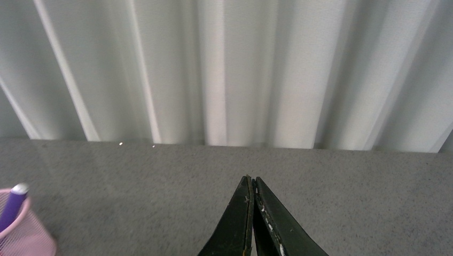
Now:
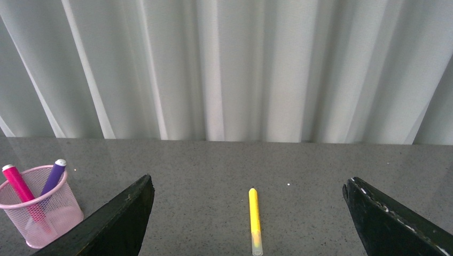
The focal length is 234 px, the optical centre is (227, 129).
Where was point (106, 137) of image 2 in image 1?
[89, 139]
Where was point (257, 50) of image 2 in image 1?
[268, 41]
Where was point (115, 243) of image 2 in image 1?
on the gripper
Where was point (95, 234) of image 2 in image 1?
on the gripper
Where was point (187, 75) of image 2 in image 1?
[183, 69]
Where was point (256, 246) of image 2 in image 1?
out of view
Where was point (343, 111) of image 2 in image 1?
[365, 114]
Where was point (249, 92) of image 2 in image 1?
[256, 90]
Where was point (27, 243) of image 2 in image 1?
out of view
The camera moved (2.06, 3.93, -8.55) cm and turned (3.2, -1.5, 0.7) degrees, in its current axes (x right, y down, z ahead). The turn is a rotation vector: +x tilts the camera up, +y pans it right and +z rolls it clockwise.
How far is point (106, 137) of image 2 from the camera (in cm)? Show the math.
In image 1: (89, 139)
Lens distortion: small
Without the rotation = (89, 139) rotated by (-3.2, 1.5, -0.7) degrees = (97, 154)
Parallax in y = 154 - 137 = 17 px
Pixels from centre = 154 - 129 = 25 px
Depth = (focal length * move down - pixels from centre * move ahead) / parallax = (234 * 3.93 - 25 * (-8.55)) / 17 = (919.62 - (-213.75)) / 17 = 1133.37 / 17 = 66.7 cm
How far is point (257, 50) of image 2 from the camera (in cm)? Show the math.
In image 1: (268, 41)
Lens distortion: small
Without the rotation = (268, 41) rotated by (-3.2, 1.5, -0.7) degrees = (273, 55)
Parallax in x = 273 - 257 = 16 px
Pixels from centre = 273 - 227 = 46 px
Depth = (focal length * move right - pixels from centre * move ahead) / parallax = (234 * 2.06 - 46 * (-8.55)) / 16 = (482.04 - (-393.3)) / 16 = 875.34 / 16 = 54.7 cm
